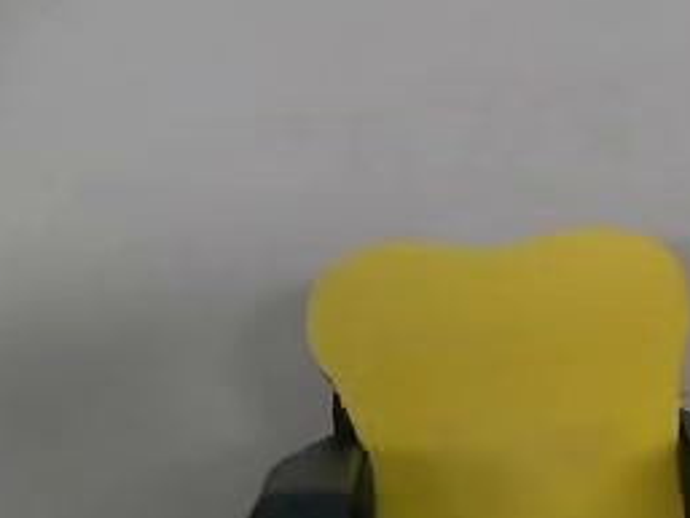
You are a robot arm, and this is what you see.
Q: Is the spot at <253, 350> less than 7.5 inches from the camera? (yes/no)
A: Yes
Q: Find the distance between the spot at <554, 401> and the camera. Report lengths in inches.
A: 3.7 inches
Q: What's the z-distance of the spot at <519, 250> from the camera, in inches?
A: 4.1 inches
